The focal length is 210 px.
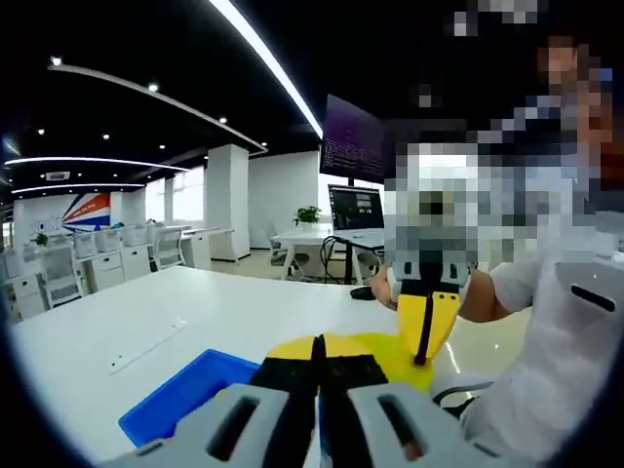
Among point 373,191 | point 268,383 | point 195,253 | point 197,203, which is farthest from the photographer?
point 197,203

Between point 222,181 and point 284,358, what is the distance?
4.47m

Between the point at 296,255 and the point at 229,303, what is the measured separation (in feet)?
6.81

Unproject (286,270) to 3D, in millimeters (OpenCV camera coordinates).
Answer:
(-387, 388, 2409)

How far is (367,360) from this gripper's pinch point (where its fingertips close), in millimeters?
56

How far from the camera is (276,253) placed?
256.0cm

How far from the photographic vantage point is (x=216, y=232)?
3189 mm

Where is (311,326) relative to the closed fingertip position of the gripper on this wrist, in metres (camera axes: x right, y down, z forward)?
(-0.016, 0.180, 0.379)

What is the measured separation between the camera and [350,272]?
1.04 m

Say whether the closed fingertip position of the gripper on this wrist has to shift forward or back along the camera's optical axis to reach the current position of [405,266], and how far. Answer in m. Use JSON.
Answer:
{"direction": "forward", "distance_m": 0.045}

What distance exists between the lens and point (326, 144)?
0.76m

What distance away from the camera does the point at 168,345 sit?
1.113ft

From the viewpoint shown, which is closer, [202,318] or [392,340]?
[392,340]

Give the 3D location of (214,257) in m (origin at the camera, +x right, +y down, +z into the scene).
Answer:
(-2.207, 0.425, 3.980)

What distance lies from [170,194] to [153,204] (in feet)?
3.18

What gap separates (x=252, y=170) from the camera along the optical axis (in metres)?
4.83

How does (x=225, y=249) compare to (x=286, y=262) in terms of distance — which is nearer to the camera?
(x=286, y=262)

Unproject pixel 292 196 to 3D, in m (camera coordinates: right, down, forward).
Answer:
(-0.586, -0.944, 4.609)

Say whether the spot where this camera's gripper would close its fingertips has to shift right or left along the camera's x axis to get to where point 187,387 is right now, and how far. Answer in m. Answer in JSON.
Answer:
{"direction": "left", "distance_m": 0.193}

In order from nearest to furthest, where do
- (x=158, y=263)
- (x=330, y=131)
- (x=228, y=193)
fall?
(x=330, y=131) → (x=158, y=263) → (x=228, y=193)

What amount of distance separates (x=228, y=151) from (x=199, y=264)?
8.257 feet

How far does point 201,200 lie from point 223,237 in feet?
5.55

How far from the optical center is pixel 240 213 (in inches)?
163.54

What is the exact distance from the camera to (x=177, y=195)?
4.87 meters

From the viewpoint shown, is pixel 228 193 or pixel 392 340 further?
pixel 228 193

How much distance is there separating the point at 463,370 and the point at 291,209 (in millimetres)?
4557

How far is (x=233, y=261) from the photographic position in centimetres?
392.7
